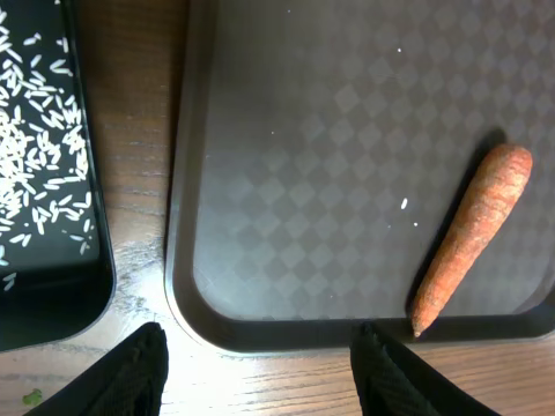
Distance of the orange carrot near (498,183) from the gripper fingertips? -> 7.4 inches.
